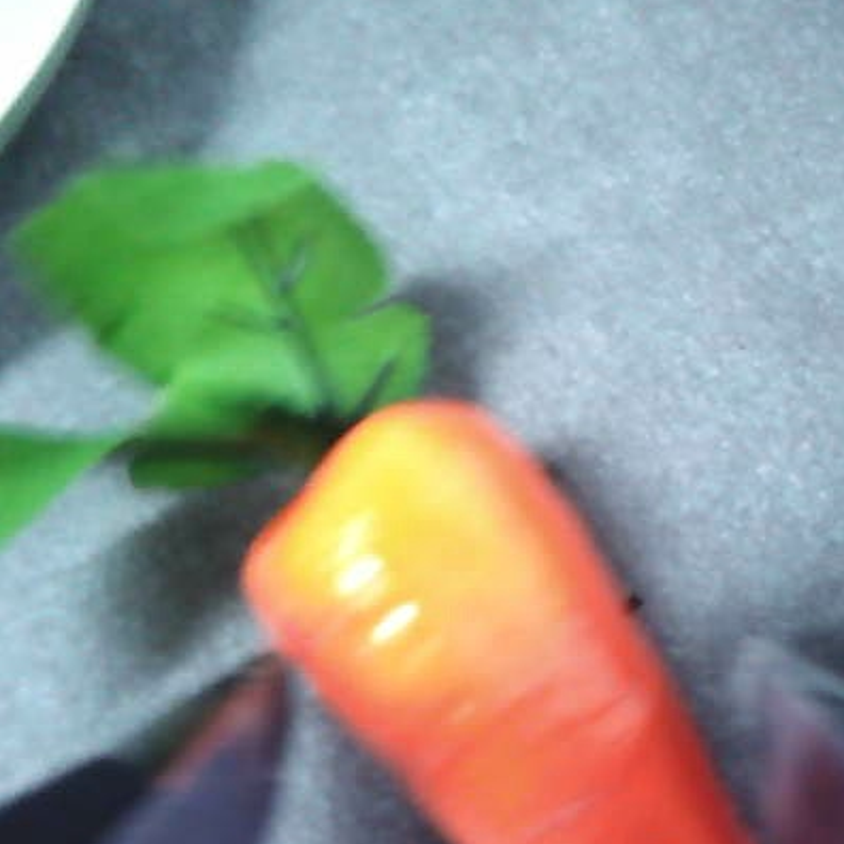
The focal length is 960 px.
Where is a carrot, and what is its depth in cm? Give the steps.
Location: (446, 602)
Edge pixels: (447, 834), (653, 652)
Size in pixels = sqrt((653 - 447)^2 + (834 - 652)^2) = 275 px
True size: about 3.5 cm
Depth = focal length * true size / size in pixels = 960 * 3.5 / 275 = 12.2 cm
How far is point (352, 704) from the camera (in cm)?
11.7
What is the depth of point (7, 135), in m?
0.132
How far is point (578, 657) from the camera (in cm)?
11.7
